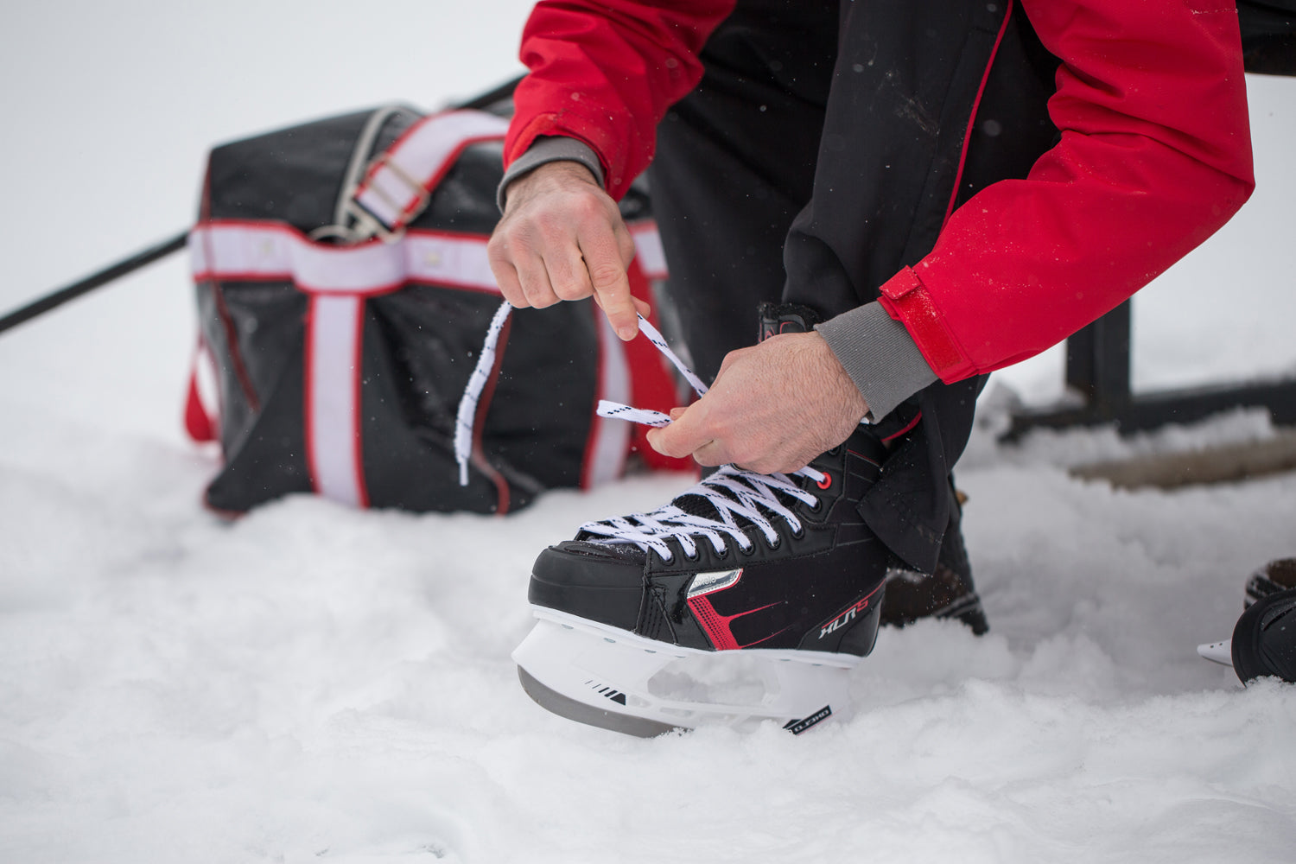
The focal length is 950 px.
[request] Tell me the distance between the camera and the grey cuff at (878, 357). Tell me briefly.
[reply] Its depth is about 0.674 metres.
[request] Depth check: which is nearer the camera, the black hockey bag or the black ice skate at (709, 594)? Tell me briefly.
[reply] Looks like the black ice skate.
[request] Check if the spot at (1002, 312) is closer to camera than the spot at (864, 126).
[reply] Yes
